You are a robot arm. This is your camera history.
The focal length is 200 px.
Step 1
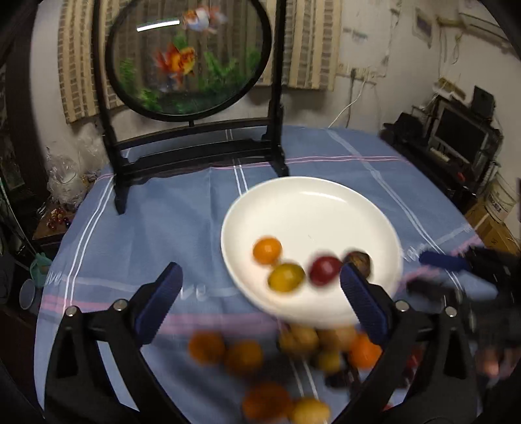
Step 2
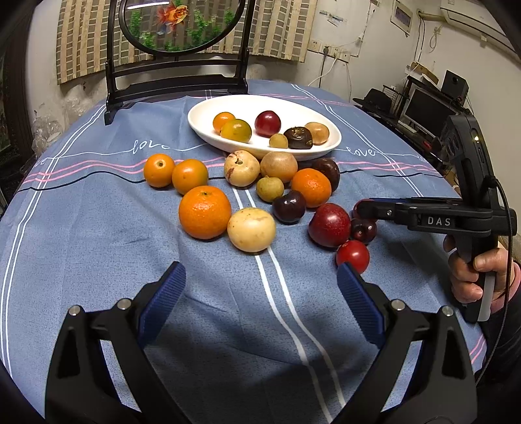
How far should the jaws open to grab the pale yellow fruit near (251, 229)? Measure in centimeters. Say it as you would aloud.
four centimetres
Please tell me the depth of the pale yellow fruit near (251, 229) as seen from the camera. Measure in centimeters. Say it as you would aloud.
fifteen centimetres
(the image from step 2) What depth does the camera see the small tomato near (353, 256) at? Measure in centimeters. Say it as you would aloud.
fifteen centimetres
